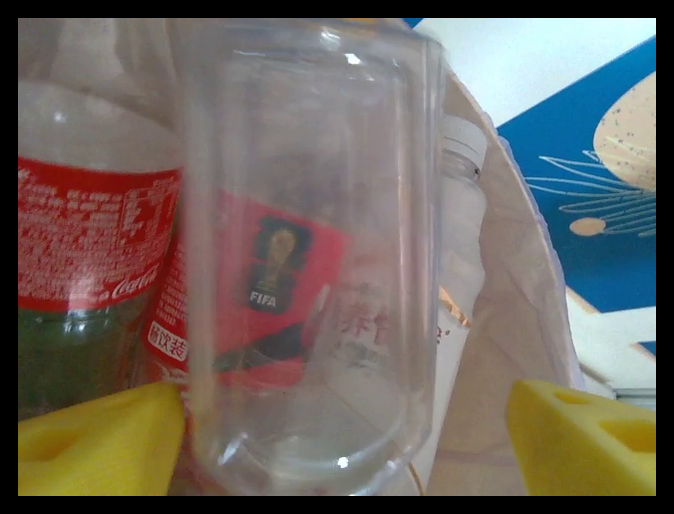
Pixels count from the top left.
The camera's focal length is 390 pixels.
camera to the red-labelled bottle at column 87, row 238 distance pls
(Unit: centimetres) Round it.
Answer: 10 cm.
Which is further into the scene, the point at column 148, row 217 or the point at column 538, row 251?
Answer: The point at column 538, row 251.
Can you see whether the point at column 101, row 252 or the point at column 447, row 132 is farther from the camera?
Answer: The point at column 447, row 132.
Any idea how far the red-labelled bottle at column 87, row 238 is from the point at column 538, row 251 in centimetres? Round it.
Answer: 19 cm.
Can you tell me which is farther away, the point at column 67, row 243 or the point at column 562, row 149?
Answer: The point at column 562, row 149.
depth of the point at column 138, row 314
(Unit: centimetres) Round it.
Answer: 13 cm.
